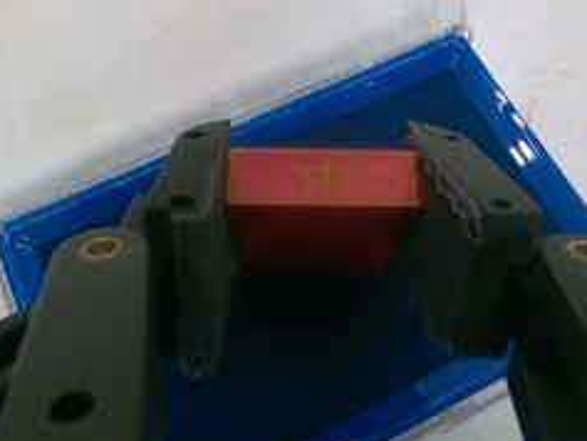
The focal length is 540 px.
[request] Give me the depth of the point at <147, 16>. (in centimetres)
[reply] 16.9 cm
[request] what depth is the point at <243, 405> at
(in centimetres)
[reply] 11.7 cm
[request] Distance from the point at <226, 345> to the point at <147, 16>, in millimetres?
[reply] 109 mm
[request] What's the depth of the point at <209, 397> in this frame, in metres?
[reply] 0.117 m
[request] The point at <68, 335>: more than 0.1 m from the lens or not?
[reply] Nope
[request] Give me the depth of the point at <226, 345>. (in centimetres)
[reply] 12.1 cm
